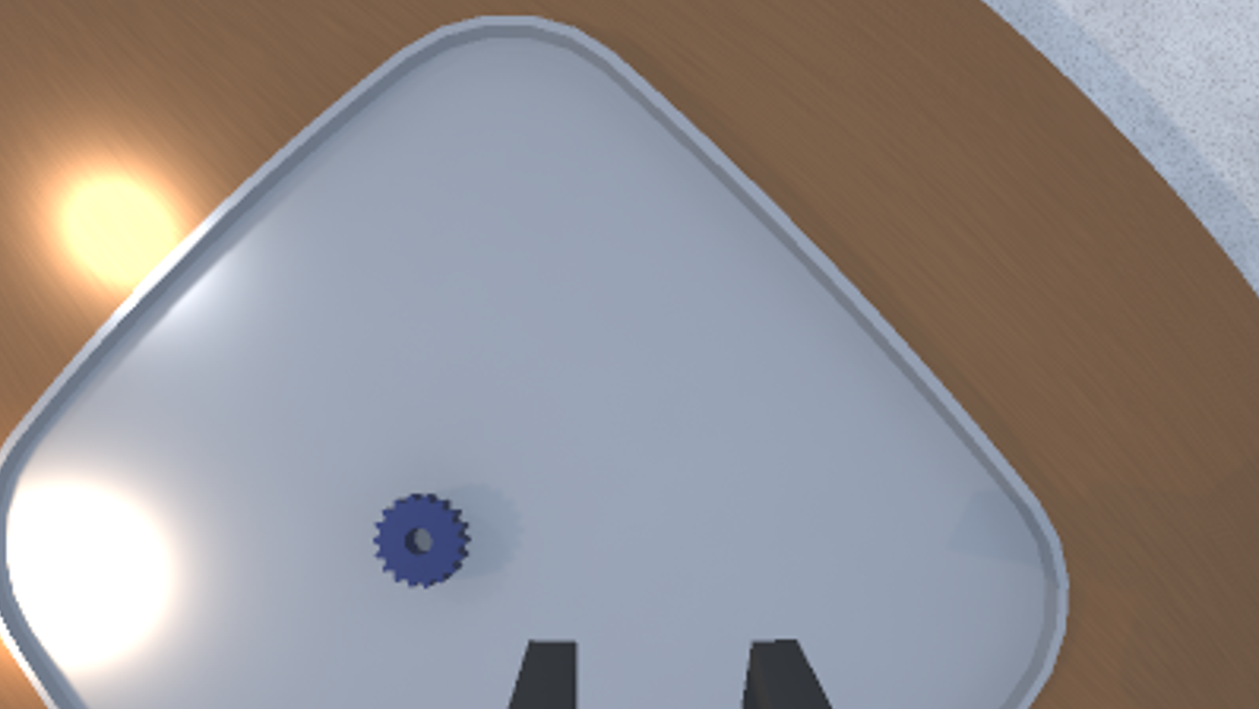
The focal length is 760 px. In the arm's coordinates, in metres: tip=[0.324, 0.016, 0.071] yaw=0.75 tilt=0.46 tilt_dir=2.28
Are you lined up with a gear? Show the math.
Gear: pixel (403, 539)
Where the gripper would land: (629, 599)
Error right in the picture ≈ -0.057 m
Error up in the picture ≈ 0.015 m
Picture right, in the arm's axes = (cos(yaw), sin(yaw)) = (cos(0.75), sin(0.75)) = (0.732, 0.682)
Picture up, in the arm's axes = (-sin(yaw), cos(yaw)) = (-0.682, 0.732)
Move = error right · picture right + error up · picture up = -0.057 · (0.732, 0.682) + 0.015 · (-0.682, 0.732) = (-0.052, -0.028) m
New position = tip + move = (0.324, 0.016) + (-0.052, -0.028) = (0.272, -0.012) m
Length of the move = √((-0.052)² + (-0.028)²) = 0.059 m
Lined up (within 0.02 m)? 0.059 ≥ 0.02, so no
